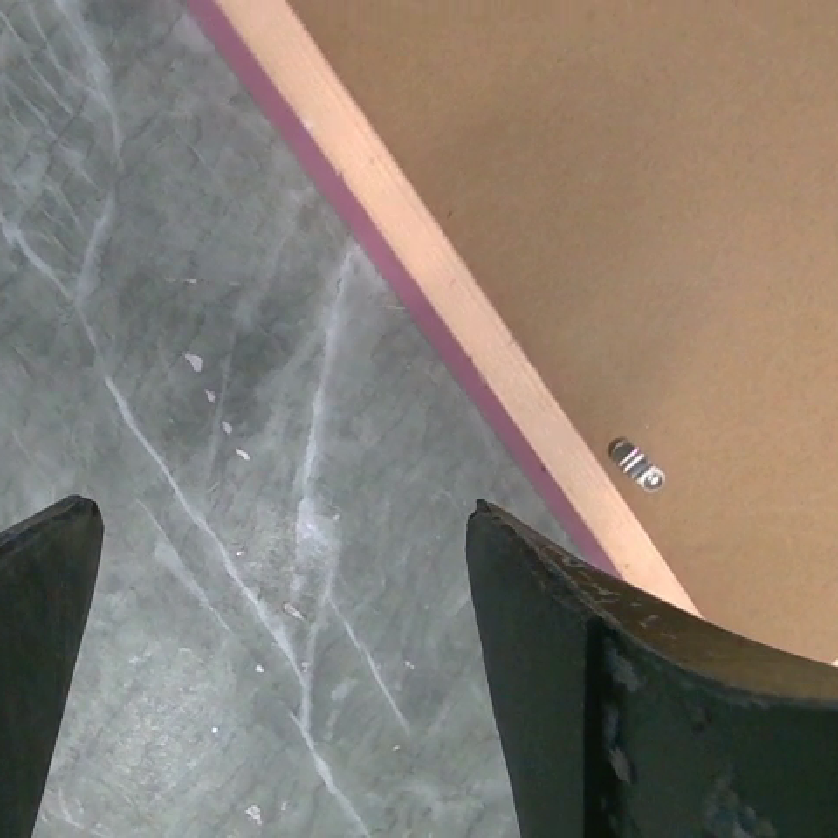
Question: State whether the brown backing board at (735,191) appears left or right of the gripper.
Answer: To center on the brown backing board at (735,191), the arm must translate right.

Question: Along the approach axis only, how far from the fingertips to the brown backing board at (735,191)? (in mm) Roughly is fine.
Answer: Only counting the approach direction, the brown backing board at (735,191) is forward of the fingertip plane by 110 mm.

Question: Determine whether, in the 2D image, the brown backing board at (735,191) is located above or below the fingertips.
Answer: In the 2D image, the brown backing board at (735,191) is above the fingertips.

